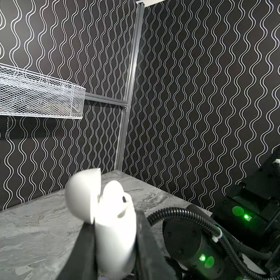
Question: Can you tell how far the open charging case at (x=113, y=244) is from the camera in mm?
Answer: 70

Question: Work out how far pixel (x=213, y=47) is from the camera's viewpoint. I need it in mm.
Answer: 739

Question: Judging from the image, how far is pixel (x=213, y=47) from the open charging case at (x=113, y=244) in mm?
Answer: 867

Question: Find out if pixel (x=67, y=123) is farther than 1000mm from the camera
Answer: no

